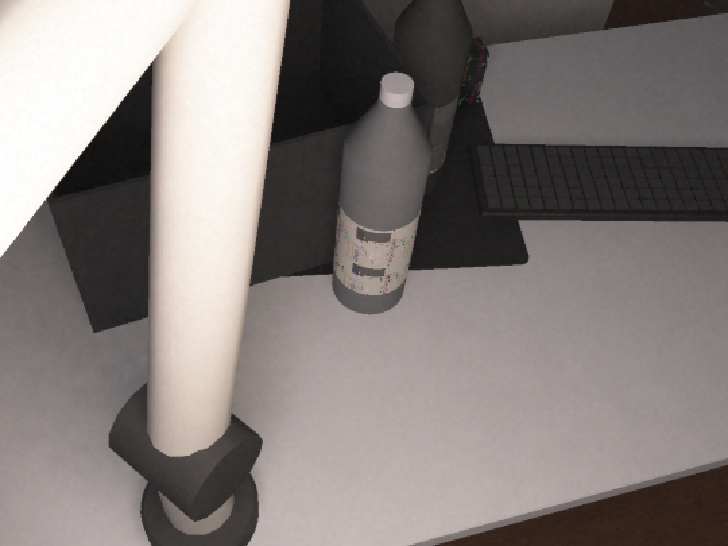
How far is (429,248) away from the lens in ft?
3.35

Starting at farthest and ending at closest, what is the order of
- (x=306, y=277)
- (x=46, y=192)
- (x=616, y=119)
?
1. (x=616, y=119)
2. (x=306, y=277)
3. (x=46, y=192)

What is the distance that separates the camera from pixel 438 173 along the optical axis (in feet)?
3.48

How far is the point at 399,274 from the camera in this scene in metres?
0.91

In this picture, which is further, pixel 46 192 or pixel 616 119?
pixel 616 119

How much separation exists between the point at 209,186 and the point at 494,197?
2.233 ft

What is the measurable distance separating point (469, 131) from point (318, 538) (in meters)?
0.62

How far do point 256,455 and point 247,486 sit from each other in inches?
4.63

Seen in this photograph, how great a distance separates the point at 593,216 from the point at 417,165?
1.257ft

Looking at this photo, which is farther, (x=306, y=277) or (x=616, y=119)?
(x=616, y=119)

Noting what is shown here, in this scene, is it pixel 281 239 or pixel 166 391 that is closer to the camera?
pixel 166 391

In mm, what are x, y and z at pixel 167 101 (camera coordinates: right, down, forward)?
(-99, -86, 405)

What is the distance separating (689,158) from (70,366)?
0.86 meters

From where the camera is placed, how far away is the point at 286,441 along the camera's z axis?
0.85 m

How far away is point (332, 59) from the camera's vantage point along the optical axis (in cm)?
108.5

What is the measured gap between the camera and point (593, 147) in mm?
1135

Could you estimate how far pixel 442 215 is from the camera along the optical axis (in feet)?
3.46

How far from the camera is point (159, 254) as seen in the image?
48.0cm

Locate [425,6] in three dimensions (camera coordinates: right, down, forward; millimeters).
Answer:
(66, -285, 867)

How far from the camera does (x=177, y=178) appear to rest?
434 millimetres

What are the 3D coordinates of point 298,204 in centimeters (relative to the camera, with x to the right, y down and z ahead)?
(-7.2, -7.5, 88.2)

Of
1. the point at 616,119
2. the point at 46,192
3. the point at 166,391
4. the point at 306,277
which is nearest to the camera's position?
the point at 46,192

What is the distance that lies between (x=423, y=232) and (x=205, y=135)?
2.115 ft
